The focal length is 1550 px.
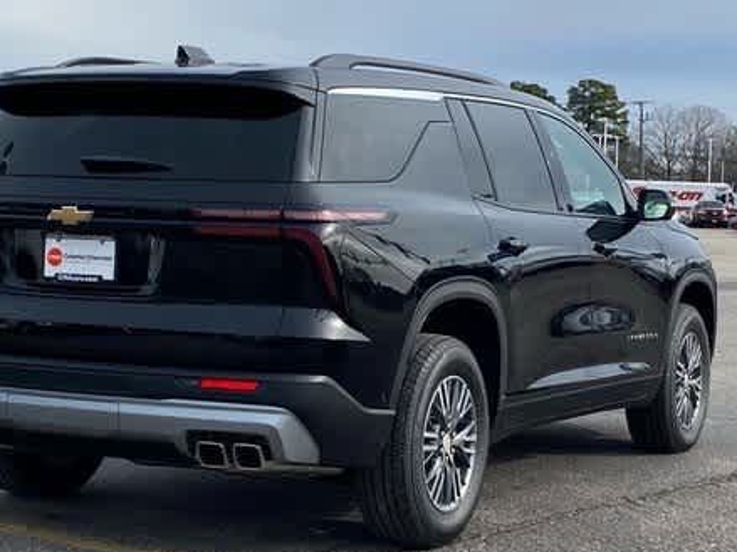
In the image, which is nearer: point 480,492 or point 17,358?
point 17,358

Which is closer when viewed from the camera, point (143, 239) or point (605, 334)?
point (143, 239)

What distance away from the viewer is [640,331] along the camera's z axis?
8009 millimetres

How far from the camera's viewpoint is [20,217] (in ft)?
18.9

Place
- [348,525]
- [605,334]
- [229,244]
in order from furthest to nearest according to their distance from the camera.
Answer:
[605,334] > [348,525] > [229,244]

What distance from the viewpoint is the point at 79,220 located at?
5642 millimetres

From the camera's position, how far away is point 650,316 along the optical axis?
813 centimetres

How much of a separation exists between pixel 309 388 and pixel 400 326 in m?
0.50

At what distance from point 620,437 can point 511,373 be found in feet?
9.05

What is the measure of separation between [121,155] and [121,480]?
217cm

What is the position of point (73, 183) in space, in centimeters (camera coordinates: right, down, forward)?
(-110, -34, 576)

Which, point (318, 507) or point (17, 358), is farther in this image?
point (318, 507)

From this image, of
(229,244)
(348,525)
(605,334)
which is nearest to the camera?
(229,244)

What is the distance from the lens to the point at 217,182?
5547 mm

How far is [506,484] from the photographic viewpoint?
753 cm

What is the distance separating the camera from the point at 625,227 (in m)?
7.93

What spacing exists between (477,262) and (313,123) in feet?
3.25

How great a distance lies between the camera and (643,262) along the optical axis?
8054 mm

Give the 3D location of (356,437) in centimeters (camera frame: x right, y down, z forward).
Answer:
(-4, 57, 552)

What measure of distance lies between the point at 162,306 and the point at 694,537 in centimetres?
246

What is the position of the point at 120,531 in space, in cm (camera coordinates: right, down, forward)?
(-101, 104, 627)

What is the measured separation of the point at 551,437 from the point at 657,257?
144 cm

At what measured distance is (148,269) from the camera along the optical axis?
5.57 metres
